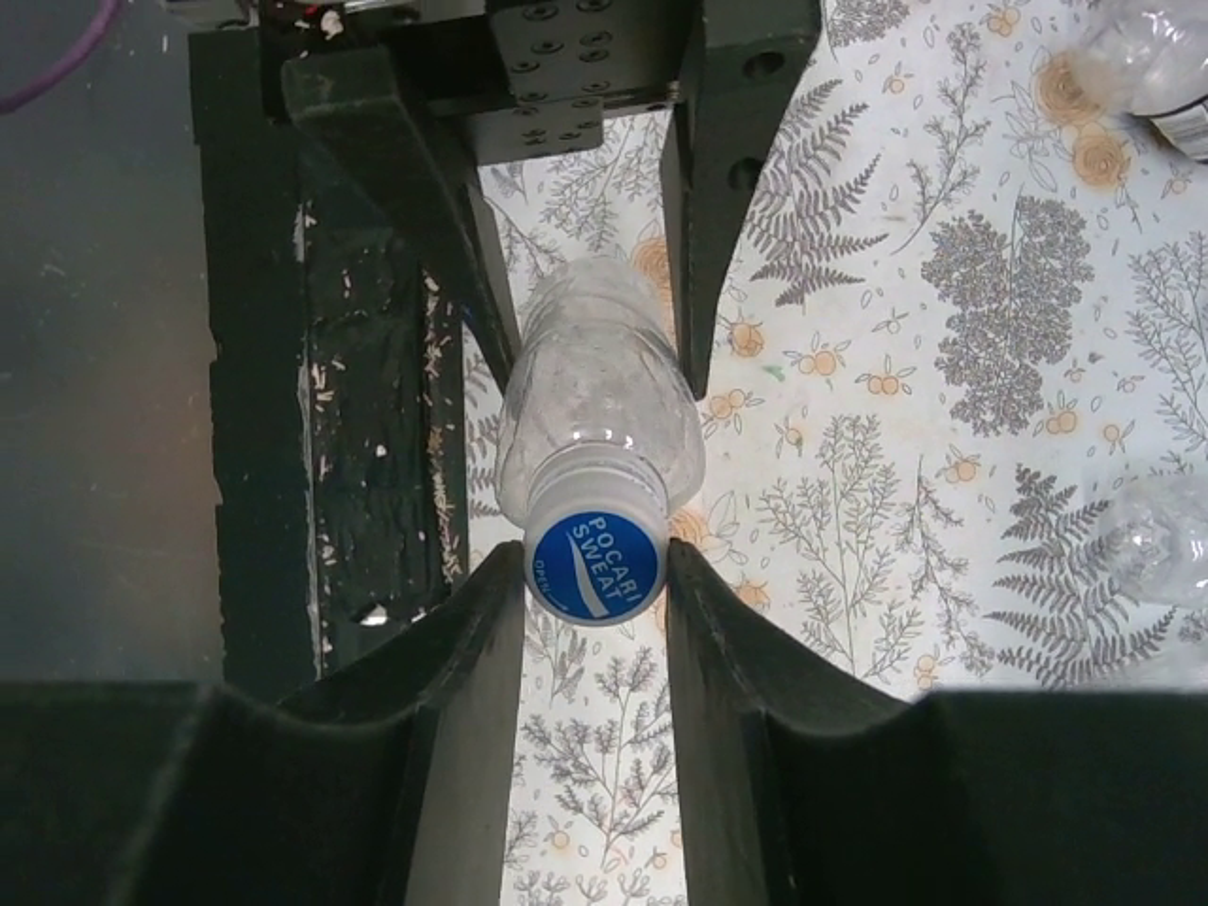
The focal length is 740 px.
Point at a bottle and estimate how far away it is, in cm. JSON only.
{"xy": [601, 444], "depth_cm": 16.8}
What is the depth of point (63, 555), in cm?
41.8
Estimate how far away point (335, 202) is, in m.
0.415
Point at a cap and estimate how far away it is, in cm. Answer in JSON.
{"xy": [597, 501], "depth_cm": 14.4}
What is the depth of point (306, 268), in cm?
41.4
